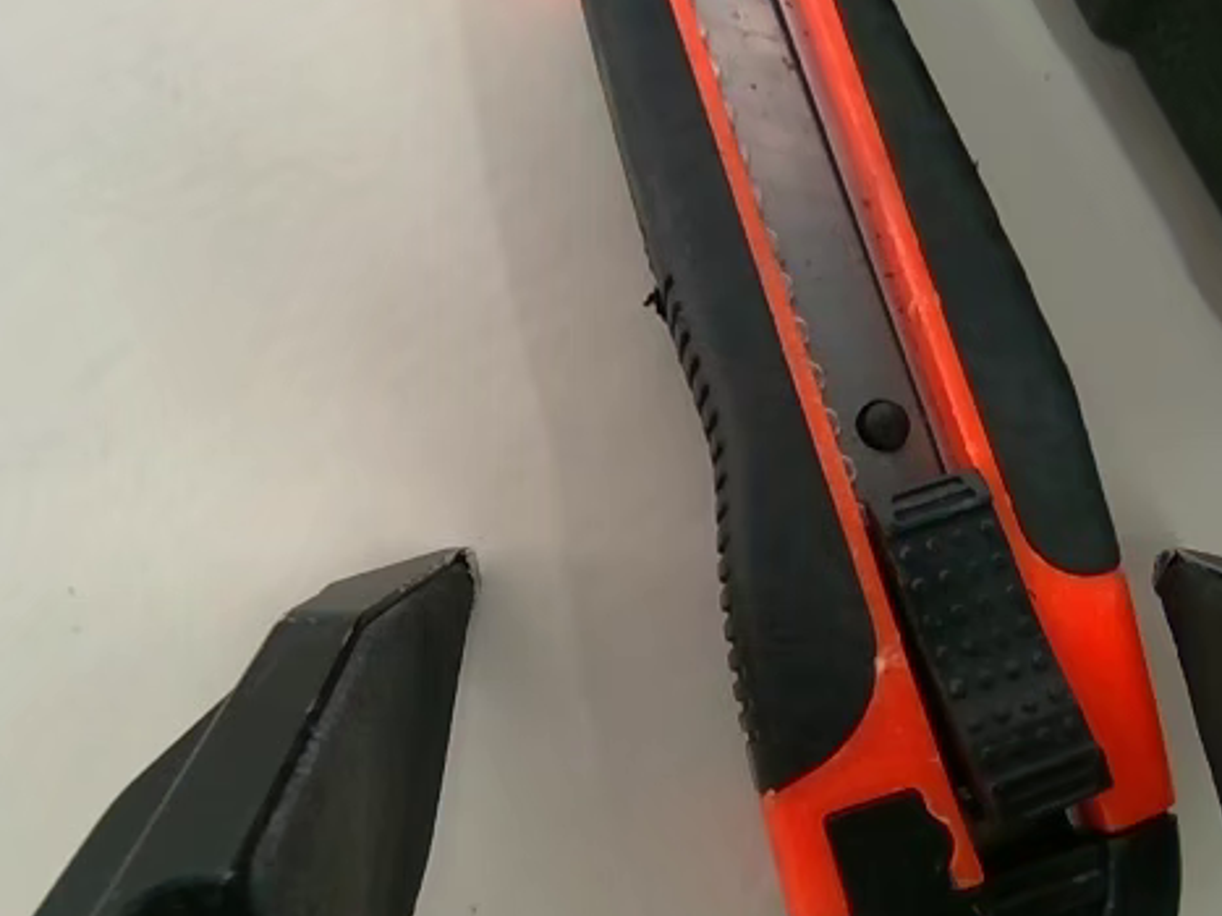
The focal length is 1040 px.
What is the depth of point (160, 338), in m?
0.10
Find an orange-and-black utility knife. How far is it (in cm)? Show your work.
Location: (943, 687)
Edges: (718, 526), (1086, 443)
Span in the image = sqrt((1086 - 718)**2 + (526 - 443)**2) = 377 px
True span ~ 3.3 cm
Distance = focal length * true span / span in the image = 1040 * 3.3 / 377 = 9.1 cm
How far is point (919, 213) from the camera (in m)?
0.09
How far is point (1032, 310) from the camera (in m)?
0.09
